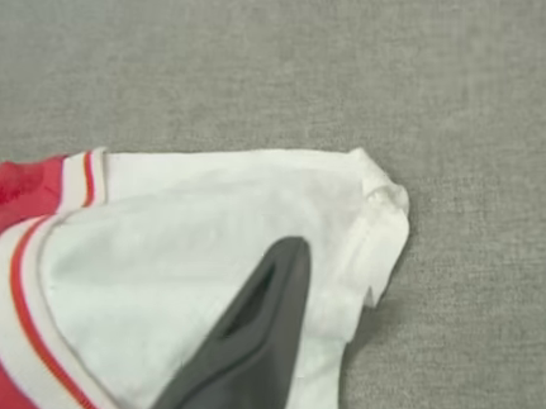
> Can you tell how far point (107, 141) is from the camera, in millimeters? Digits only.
274
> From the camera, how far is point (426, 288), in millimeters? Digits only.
194
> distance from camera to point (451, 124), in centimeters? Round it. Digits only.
22
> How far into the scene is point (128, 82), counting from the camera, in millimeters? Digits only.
287
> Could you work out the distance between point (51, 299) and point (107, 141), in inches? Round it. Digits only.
4
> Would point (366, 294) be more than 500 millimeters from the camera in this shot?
no
